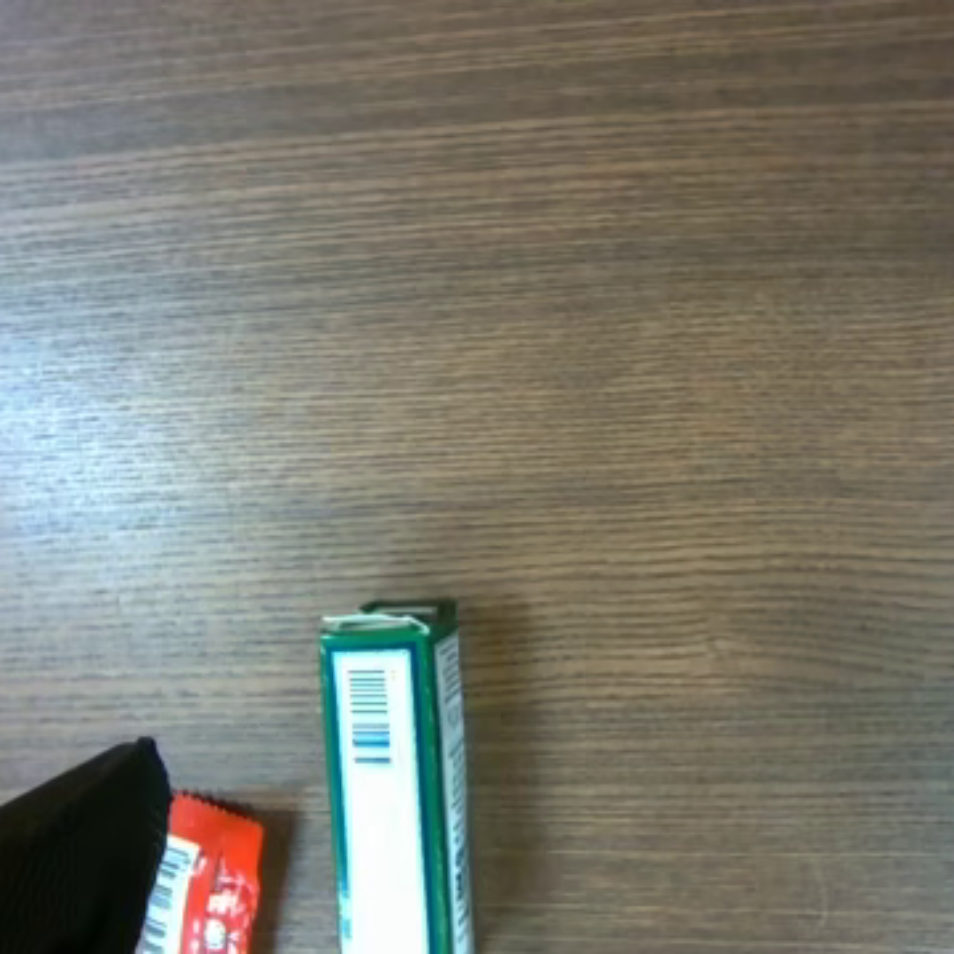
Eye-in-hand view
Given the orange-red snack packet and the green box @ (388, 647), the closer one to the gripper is the green box.
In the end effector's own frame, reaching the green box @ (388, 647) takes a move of 42 mm left, 42 mm down and 85 mm forward.
